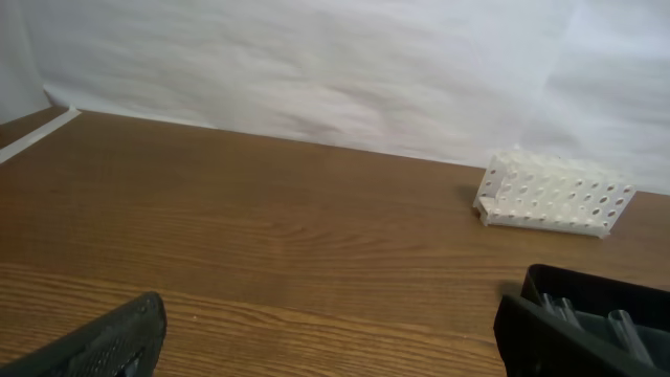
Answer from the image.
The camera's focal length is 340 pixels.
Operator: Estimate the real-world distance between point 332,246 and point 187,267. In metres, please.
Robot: 0.152 m
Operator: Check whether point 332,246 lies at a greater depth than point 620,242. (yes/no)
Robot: no
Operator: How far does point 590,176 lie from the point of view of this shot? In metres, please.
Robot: 0.428 m
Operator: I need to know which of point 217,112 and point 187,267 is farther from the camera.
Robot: point 217,112
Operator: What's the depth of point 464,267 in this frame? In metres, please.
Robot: 0.382 m
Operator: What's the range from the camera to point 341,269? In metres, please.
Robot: 0.355 m
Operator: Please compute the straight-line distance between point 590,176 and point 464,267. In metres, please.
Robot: 0.214 m
